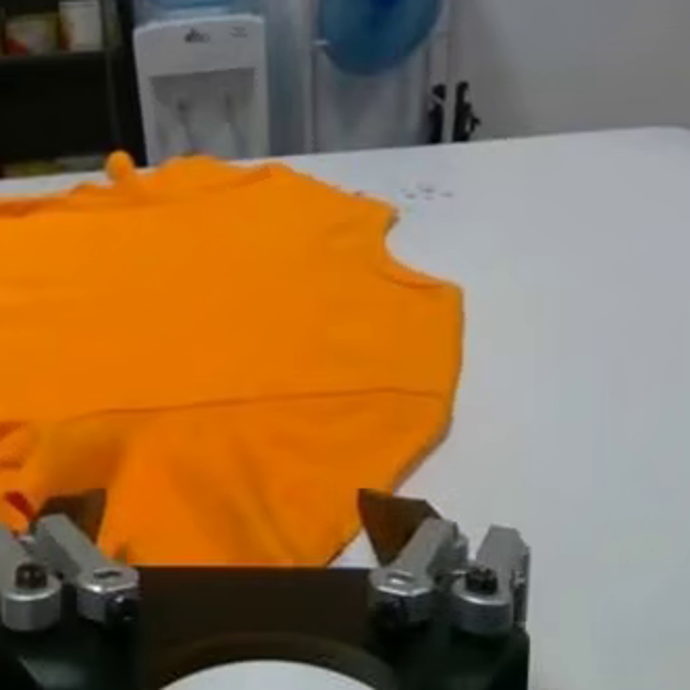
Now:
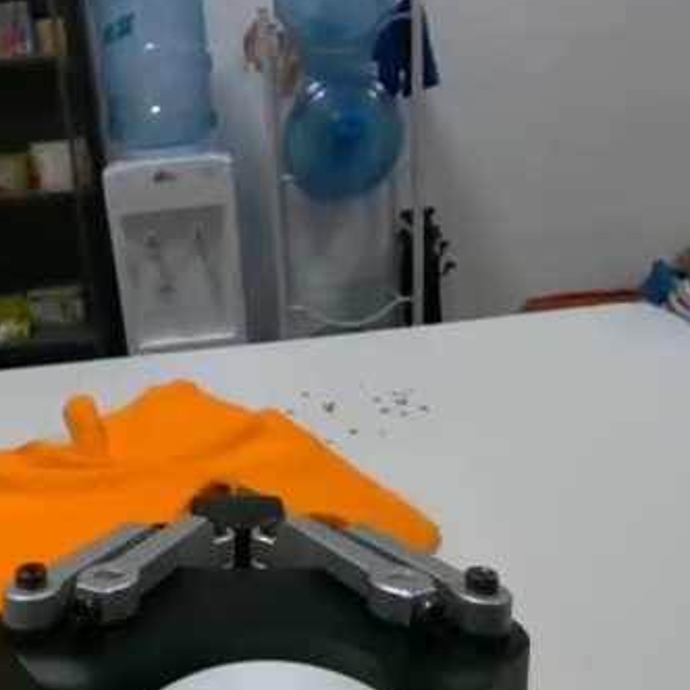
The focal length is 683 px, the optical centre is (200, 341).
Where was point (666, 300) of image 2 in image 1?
out of view
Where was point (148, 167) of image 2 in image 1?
[180, 26]
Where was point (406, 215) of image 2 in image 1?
[438, 90]
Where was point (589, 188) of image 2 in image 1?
[631, 68]
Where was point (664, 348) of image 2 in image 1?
[683, 156]
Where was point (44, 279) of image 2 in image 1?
[72, 147]
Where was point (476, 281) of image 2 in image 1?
hidden
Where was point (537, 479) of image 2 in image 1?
[548, 236]
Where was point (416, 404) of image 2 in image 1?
[441, 193]
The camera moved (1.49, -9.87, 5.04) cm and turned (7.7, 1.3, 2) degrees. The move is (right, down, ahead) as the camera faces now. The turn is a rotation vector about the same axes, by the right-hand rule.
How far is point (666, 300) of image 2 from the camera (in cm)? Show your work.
Match in image 1: out of view, so can't triangulate
Depth: about 173.7 cm
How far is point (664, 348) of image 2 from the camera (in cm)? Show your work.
Match in image 1: (683, 156)
Lens distortion: small
With the camera's turn undone = (683, 156) rotated by (-7.7, -1.3, -2) degrees = (642, 238)
Shift in y = 238 - 348 = -110 px
Pixels from centre = 238 - 341 = -103 px
Depth = (focal length * move down - pixels from centre * move ahead) / shift = (683 * (-9.87) - (-103) * 5.04) / (-110) = (-6741.21 - (-519.12)) / (-110) = -6222.09 / (-110) = 56.6 cm
